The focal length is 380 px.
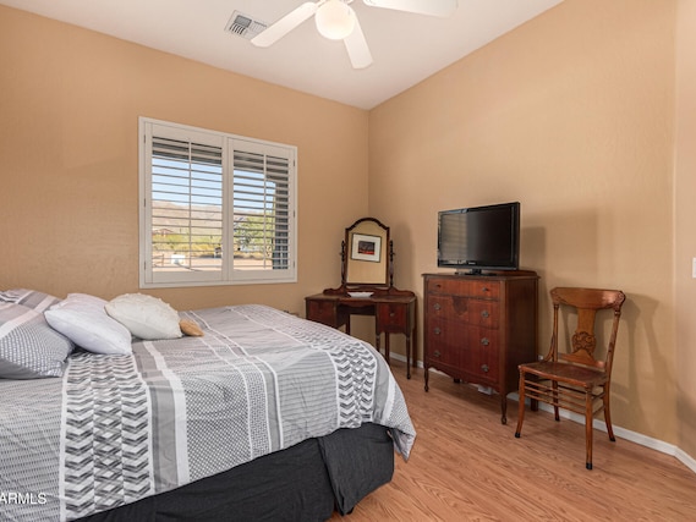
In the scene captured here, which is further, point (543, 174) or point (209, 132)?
point (209, 132)

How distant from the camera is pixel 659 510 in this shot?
174 centimetres

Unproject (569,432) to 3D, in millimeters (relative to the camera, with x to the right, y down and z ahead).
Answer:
(1500, 1159, 2529)

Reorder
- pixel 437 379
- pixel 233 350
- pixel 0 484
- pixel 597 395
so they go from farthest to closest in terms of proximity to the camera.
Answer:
pixel 437 379
pixel 597 395
pixel 233 350
pixel 0 484

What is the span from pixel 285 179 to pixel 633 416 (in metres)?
3.62

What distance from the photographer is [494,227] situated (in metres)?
2.90

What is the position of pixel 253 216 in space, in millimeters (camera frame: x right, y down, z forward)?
(-986, -462, 3940)

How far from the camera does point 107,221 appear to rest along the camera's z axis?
3.24 meters

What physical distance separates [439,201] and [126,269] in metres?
3.02

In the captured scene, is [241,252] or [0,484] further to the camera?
[241,252]

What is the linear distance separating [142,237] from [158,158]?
0.74m

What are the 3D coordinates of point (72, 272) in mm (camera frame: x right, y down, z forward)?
(-2274, 91, 3121)

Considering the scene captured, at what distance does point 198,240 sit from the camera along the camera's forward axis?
11.9 ft

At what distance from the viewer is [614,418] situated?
8.16ft

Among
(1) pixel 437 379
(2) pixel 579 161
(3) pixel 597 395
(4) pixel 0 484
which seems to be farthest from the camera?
(1) pixel 437 379

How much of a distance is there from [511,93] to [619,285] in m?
1.76

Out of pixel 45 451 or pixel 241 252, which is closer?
pixel 45 451

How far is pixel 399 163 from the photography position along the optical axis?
4.35m

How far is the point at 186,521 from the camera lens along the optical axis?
1329 millimetres

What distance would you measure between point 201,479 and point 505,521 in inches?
52.0

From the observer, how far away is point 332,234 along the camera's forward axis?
14.8 feet

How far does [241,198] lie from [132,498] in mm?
3020

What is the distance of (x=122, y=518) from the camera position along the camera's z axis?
4.03 ft
